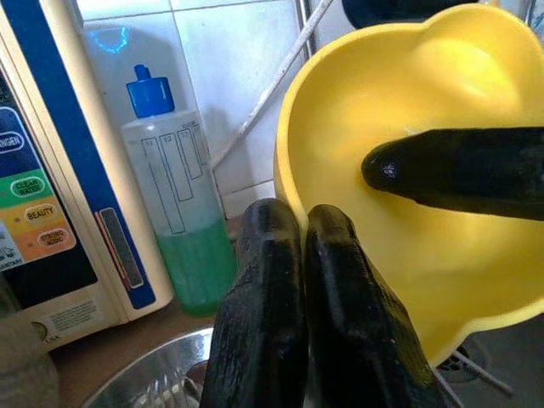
How far away from the viewer does the spot at x=85, y=90 sit? Give it in centimeters.
22.5

Check which of the spot at x=233, y=33 and the spot at x=325, y=146 is farther from the camera.
spot at x=233, y=33

At what distance from the camera does the spot at x=40, y=361 appear? Give it in centimeters.
24.2

how far is it the spot at x=40, y=361 to the spot at x=113, y=116
Give it in centimeters.
18.1

Could you work out the distance between the spot at x=233, y=33 and the spot at x=57, y=358? Give it in centimeters.
39.6

